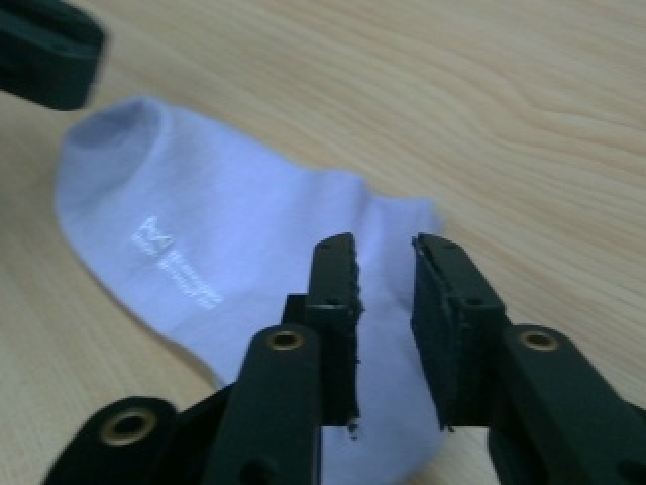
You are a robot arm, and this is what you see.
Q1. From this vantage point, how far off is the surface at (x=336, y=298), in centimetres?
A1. It's 7.7 cm away.

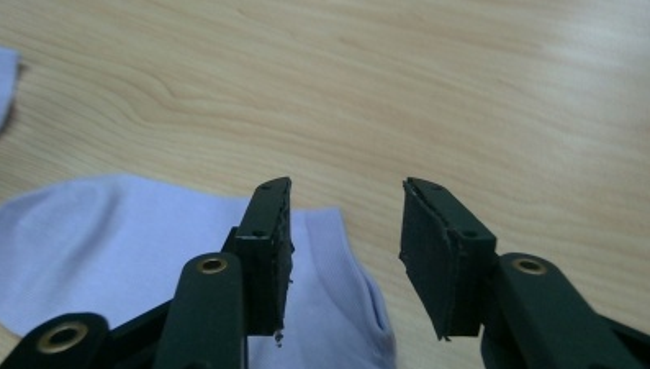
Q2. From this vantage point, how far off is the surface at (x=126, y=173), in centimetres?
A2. It's 18.7 cm away.

